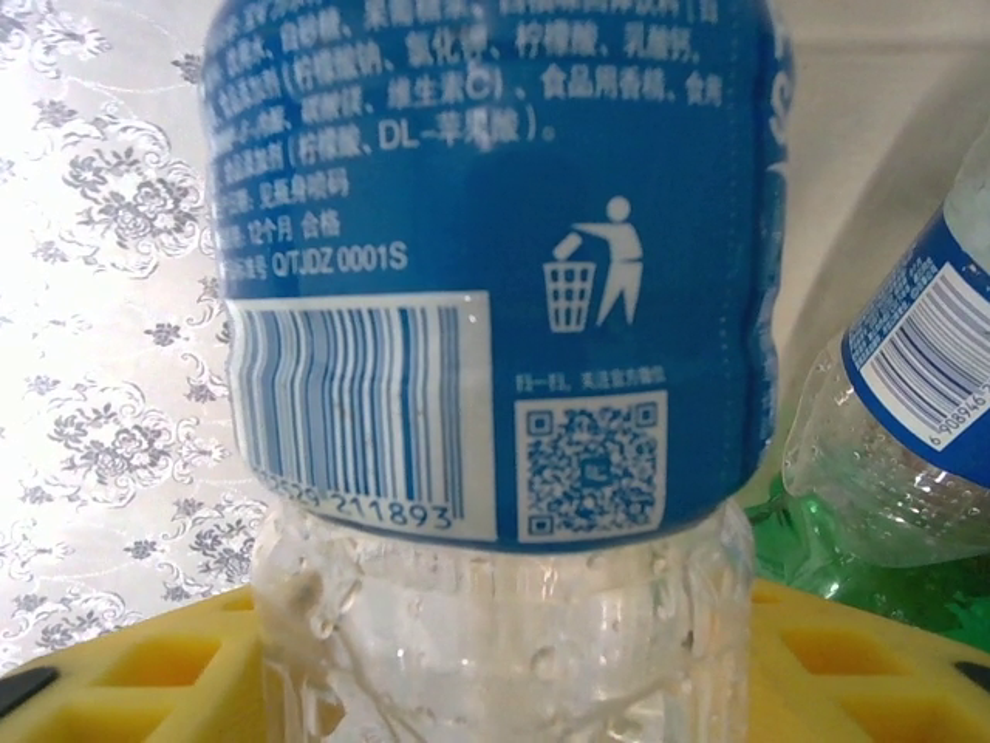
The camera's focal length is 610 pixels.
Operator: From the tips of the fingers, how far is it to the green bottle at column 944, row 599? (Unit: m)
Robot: 0.144 m
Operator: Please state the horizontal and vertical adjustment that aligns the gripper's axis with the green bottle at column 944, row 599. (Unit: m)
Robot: 0.122 m to the right, then 0.055 m down
